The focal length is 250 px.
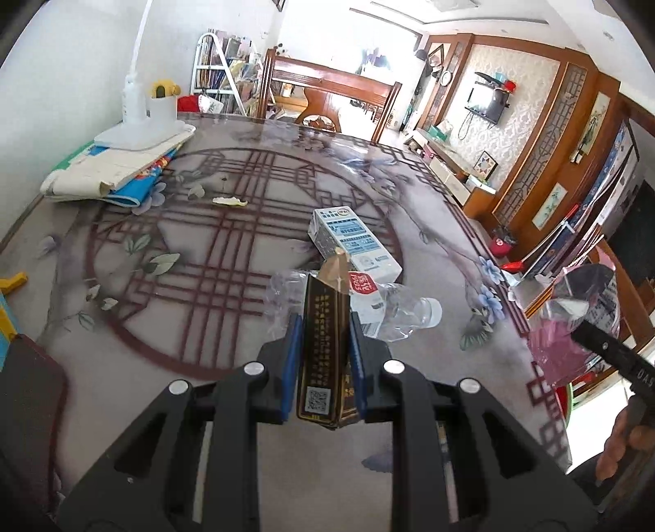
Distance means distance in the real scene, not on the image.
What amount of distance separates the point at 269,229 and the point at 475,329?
0.949 feet

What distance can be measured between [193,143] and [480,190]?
259.9 cm

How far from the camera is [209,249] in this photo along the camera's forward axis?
25.2 centimetres

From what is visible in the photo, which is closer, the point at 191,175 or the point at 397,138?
the point at 191,175

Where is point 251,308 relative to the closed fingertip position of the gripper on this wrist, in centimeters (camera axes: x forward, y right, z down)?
(8.8, -6.7, 1.2)

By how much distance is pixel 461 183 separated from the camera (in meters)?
2.425

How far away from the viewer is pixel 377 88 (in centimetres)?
61.7

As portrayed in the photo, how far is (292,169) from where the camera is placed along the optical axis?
16.79 inches

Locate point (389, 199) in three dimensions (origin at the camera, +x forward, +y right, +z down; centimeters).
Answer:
(44.0, 11.4, -10.5)

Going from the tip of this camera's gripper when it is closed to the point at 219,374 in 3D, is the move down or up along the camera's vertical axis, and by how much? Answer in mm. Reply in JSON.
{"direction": "down", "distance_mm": 56}

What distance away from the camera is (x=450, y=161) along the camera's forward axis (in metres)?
2.648

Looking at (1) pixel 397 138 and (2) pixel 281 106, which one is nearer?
(2) pixel 281 106

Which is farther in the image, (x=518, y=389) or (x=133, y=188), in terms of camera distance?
(x=133, y=188)

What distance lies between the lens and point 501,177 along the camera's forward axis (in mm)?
2174

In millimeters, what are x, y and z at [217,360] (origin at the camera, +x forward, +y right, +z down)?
(175, -86, 82)

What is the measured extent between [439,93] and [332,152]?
13.481 feet

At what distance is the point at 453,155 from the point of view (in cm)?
274.9

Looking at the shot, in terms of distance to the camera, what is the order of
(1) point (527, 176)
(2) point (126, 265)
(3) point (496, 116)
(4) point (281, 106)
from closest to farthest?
1. (2) point (126, 265)
2. (4) point (281, 106)
3. (1) point (527, 176)
4. (3) point (496, 116)

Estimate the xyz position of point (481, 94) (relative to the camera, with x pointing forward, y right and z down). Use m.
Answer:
(2.335, 2.056, -2.147)

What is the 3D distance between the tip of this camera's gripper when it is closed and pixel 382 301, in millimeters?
82

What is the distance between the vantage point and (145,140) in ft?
1.090

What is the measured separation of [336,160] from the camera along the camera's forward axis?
1.662 ft

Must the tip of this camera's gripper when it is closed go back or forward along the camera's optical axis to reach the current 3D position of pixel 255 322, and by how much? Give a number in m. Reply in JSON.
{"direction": "forward", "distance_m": 0.079}

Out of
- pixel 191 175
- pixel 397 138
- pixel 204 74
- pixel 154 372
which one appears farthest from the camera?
pixel 397 138

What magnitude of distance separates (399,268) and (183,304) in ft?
0.700

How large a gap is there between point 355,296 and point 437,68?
495.6 centimetres

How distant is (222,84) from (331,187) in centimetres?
86.0
